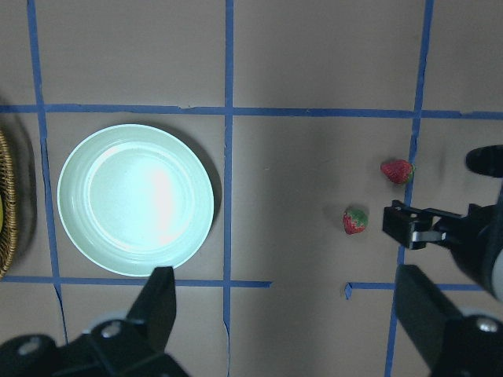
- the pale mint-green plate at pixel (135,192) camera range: 0.484 m
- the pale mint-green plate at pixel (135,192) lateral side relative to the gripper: Left
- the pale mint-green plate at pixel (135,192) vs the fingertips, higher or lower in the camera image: Higher
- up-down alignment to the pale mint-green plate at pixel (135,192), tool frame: Down 0.036 m
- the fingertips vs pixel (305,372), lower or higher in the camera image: Higher
